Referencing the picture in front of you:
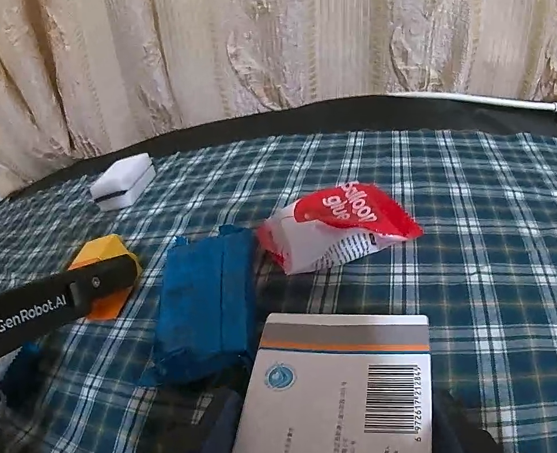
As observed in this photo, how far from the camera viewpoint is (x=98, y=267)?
0.157 metres

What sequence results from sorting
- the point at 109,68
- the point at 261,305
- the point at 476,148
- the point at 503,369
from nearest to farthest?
the point at 503,369, the point at 261,305, the point at 476,148, the point at 109,68

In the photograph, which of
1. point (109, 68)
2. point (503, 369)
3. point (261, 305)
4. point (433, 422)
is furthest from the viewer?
point (109, 68)

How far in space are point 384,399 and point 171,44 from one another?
1.302 feet

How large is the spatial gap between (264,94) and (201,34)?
10.2 cm

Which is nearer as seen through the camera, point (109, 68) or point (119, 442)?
point (119, 442)

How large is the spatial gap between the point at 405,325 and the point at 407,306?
0.115 feet

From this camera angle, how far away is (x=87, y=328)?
194 millimetres

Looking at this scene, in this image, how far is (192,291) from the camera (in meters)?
0.159

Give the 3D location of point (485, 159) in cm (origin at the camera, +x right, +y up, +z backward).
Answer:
(15.5, 5.9, -23.8)

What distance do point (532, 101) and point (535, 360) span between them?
1.067ft

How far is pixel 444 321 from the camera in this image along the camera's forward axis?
0.139 meters

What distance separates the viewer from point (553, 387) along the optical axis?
98 millimetres

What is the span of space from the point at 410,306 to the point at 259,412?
8.5 cm

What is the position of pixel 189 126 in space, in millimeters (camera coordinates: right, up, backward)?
(-111, 127, -424)

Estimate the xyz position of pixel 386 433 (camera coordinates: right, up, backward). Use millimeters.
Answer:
(31, -59, -87)

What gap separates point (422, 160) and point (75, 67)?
42.0cm

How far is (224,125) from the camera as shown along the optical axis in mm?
396

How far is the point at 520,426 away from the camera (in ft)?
0.301

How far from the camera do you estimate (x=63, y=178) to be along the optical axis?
0.451 metres

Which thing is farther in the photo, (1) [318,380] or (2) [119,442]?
(2) [119,442]

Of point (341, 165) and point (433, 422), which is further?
point (341, 165)

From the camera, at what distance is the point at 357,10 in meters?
0.296
